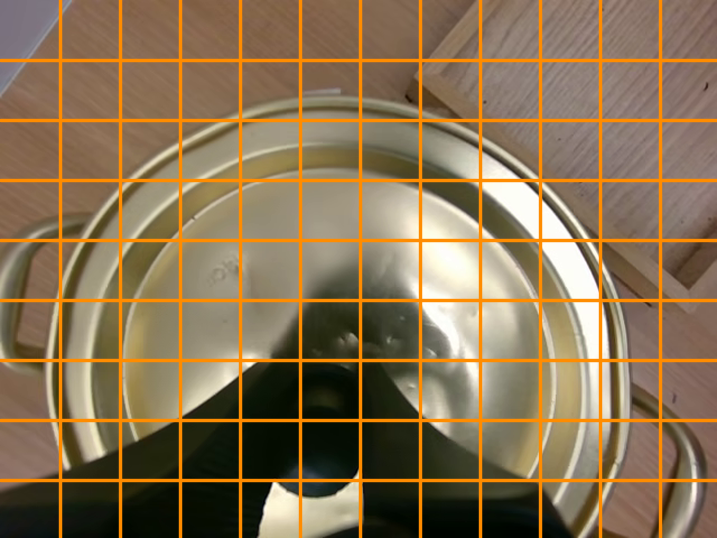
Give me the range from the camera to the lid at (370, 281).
Maybe 13.4 cm.

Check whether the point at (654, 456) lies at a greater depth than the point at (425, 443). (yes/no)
yes

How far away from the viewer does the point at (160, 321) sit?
13.4 cm or so.

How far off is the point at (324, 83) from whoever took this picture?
Looks like 20.5 cm.

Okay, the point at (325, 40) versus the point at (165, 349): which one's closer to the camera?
Should be the point at (165, 349).

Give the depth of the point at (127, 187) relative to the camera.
Its depth is about 12.4 cm.

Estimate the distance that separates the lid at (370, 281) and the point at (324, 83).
I'd say 11.8 cm.

